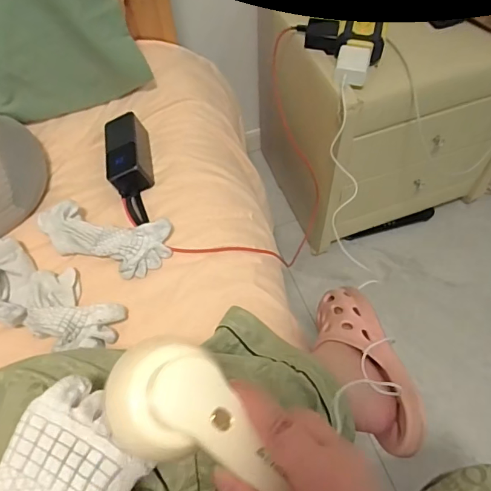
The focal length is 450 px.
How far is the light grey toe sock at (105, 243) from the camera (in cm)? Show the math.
Opposite edges: (39, 226), (172, 253)
True span ≈ 18.3 cm
Span in the image = √((172 − 39)² + (253 − 226)²) = 136 px
Distance from the camera = focal length × true span ÷ span in the image = 450 × 18.3 ÷ 136 = 60.6 cm
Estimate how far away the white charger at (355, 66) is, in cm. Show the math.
Opposite edges: (355, 45), (349, 85)
True span ≈ 6.8 cm
Span in the image = √((355 − 349)² + (85 − 45)²) = 40 px
Distance from the camera = focal length × true span ÷ span in the image = 450 × 6.8 ÷ 40 = 76.5 cm
